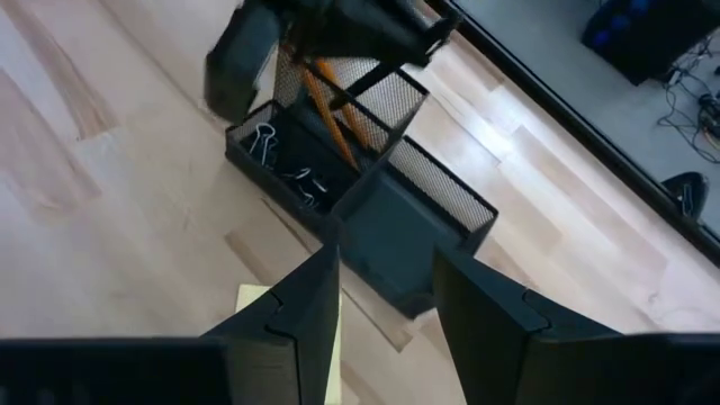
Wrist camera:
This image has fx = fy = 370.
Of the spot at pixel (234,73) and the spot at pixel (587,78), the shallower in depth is the spot at pixel (234,73).
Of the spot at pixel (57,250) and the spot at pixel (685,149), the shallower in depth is the spot at pixel (57,250).
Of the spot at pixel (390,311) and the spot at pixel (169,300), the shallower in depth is the spot at pixel (169,300).
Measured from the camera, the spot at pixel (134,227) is 0.263 m away.
